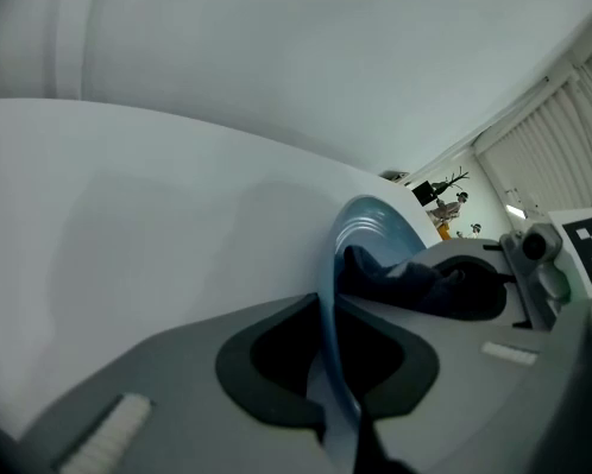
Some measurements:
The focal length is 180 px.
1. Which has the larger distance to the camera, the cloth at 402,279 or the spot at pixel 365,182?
The spot at pixel 365,182.
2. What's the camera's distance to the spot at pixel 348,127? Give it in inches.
13.3 in.
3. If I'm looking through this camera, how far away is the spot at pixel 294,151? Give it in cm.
20.6 cm.
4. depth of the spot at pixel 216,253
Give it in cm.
11.0 cm.
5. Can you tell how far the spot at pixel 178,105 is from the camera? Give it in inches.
6.1 in.
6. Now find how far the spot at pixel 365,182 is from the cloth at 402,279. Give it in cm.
26.5 cm.
